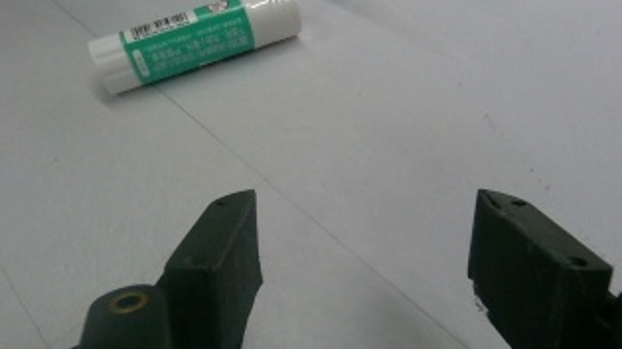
Operator: How far should the jaws open to grab the glue stick?
Robot: Roughly 25 mm
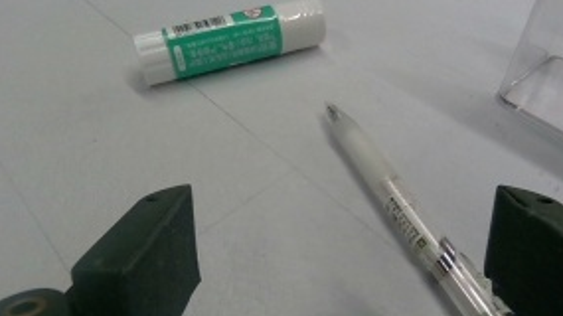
Operator: How far should the jaws open to grab the green-and-white glue stick?
Robot: Roughly 24 mm
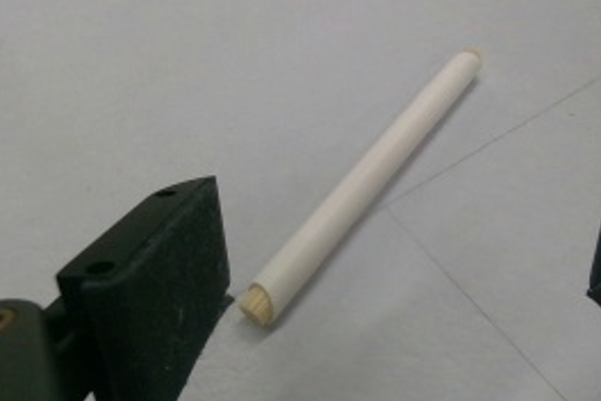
Operator: How far should the jaws open to grab the white stick?
Robot: Roughly 13 mm
